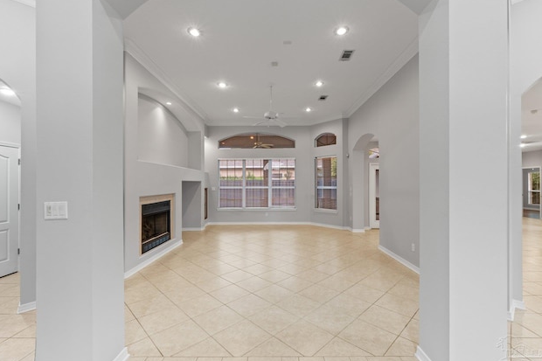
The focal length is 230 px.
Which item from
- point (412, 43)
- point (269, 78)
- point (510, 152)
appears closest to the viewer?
point (510, 152)

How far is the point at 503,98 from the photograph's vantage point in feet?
4.92

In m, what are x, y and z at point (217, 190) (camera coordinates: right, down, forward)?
(-1.84, 0.36, 7.84)

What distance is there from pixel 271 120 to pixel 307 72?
4.41 feet

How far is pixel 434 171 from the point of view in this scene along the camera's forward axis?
5.44 ft

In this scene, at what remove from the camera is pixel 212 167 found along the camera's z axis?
782cm

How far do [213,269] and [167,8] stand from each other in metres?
3.67

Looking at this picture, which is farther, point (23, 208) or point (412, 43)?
point (412, 43)

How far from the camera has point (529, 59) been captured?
253 centimetres

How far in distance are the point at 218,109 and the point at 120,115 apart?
494 centimetres

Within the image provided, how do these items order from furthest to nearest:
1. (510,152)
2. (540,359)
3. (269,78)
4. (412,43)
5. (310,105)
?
(310,105)
(269,78)
(412,43)
(510,152)
(540,359)

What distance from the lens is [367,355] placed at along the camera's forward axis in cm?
185

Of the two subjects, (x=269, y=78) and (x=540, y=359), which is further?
(x=269, y=78)

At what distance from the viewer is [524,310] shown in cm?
253

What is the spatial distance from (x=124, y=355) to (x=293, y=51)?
164 inches

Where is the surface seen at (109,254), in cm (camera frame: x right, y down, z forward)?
(-118, 54, 167)

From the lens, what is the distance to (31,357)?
1.85 m

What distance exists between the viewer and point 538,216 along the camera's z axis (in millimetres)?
10076

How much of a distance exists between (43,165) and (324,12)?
3220mm

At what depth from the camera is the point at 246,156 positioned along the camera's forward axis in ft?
25.8

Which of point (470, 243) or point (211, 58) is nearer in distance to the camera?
point (470, 243)

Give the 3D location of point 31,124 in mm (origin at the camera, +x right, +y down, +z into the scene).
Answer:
(-2671, -622, 2538)

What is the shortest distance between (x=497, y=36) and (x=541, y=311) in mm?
2926
